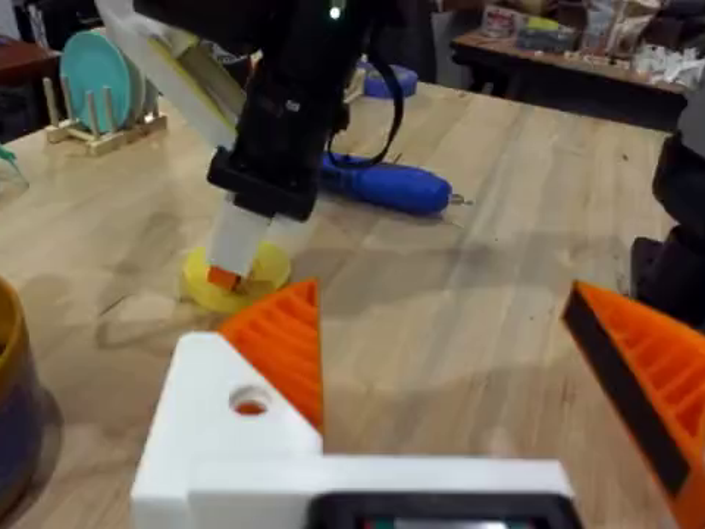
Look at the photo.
Identify the one closer to the camera: pixel column 457, row 454 or the dish rack at pixel column 107, row 143.
Options: pixel column 457, row 454 | the dish rack at pixel column 107, row 143
pixel column 457, row 454
What distance separates pixel column 168, row 432 from the dish rack at pixel column 107, row 143?
Options: 59.7 cm | 115.1 cm
59.7 cm
Which is the far one, pixel column 168, row 432 or pixel column 80, row 99?
Options: pixel column 80, row 99 | pixel column 168, row 432
pixel column 80, row 99
I'm wondering how far pixel column 143, row 393 is from pixel column 457, row 454.
Options: 45.2 cm | 20.6 cm
20.6 cm
Of the two, pixel column 132, row 160 and pixel column 207, row 131, which is closest to the camera?
Options: pixel column 207, row 131 | pixel column 132, row 160
pixel column 207, row 131
